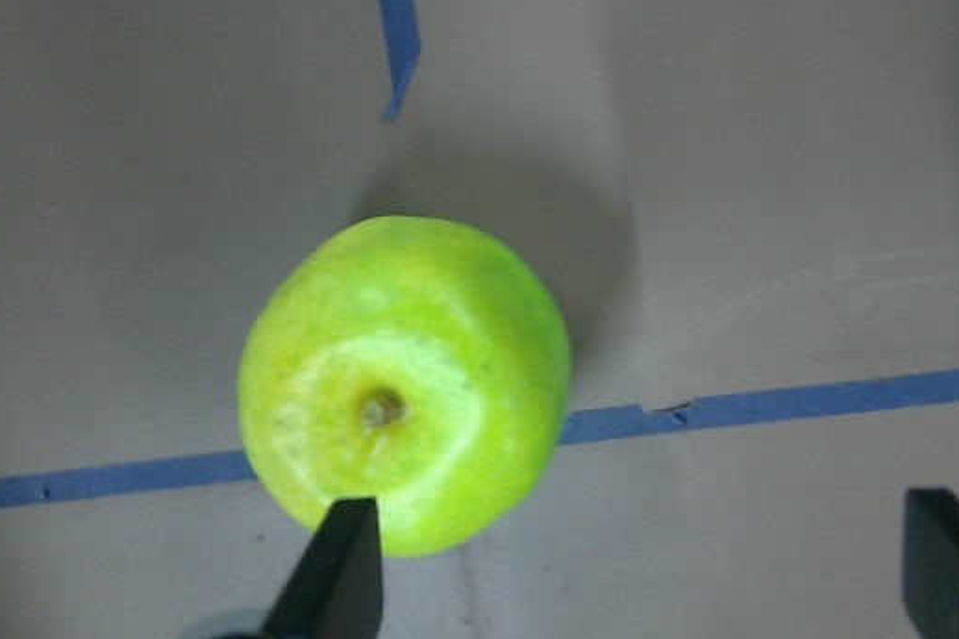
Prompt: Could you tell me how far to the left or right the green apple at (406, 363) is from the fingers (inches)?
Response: Best guess: 2 inches to the left.

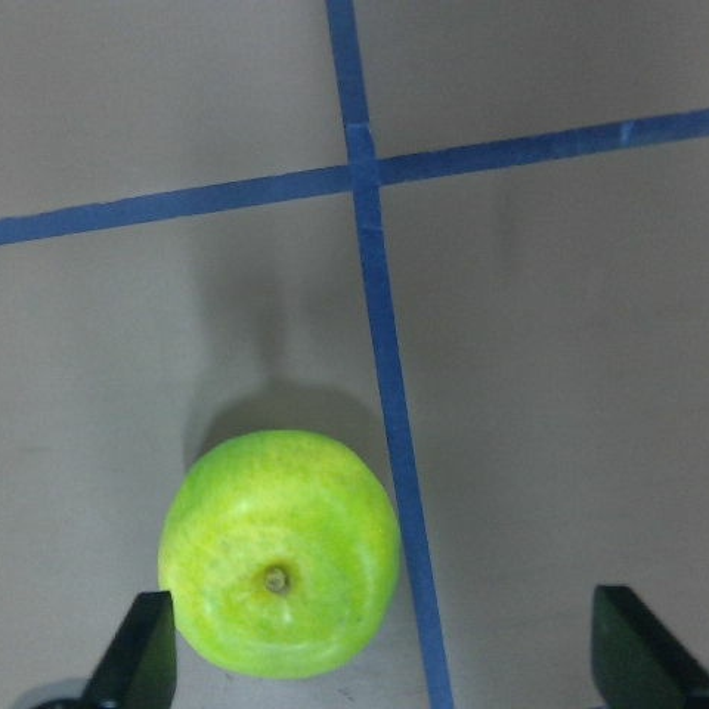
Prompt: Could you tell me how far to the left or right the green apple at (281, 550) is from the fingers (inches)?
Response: Best guess: 1 inch to the left.

